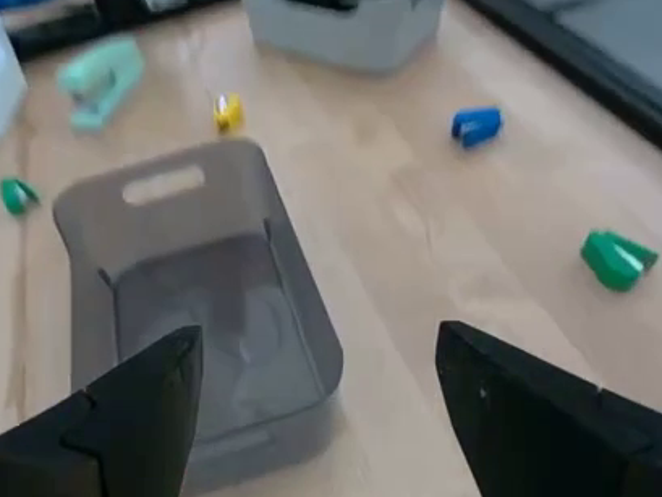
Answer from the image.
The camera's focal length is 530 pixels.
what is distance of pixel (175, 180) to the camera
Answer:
35.6 centimeters.
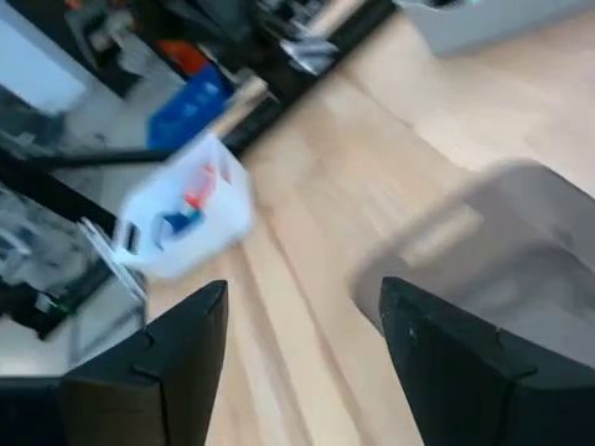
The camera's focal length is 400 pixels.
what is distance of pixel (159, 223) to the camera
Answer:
58.5 centimeters.
